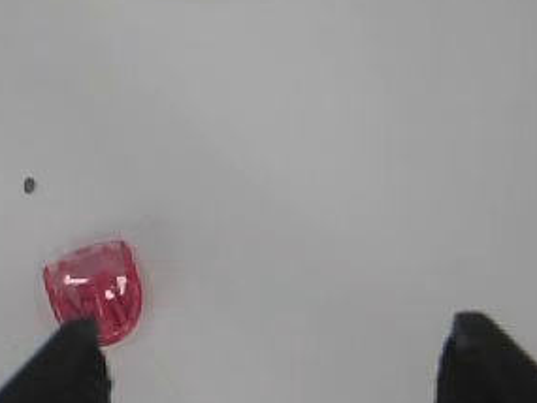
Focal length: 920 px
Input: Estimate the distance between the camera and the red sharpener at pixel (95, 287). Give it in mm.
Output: 375 mm.
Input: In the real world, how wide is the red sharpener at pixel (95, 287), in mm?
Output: 36 mm.
